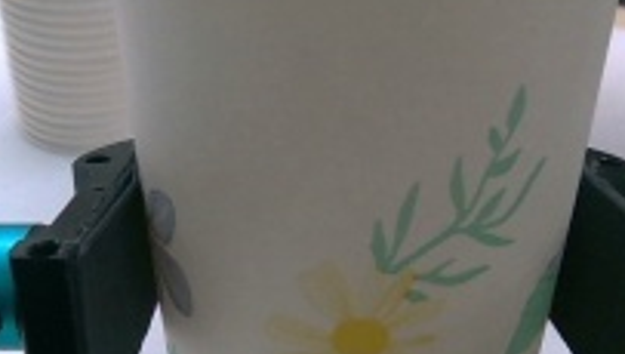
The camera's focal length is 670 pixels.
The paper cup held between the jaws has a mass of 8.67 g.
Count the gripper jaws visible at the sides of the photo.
Two jaws
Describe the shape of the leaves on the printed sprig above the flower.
The leaves are slender ovals with pointed tips.
Do you think point 361,287 or point 583,272 is closer to the camera?
point 361,287
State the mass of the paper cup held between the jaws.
8.67 g
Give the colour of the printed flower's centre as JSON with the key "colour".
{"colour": "yellow"}
Depth of the printed daisy located at 361,340 from the viewer in cm? Number only.
6.8
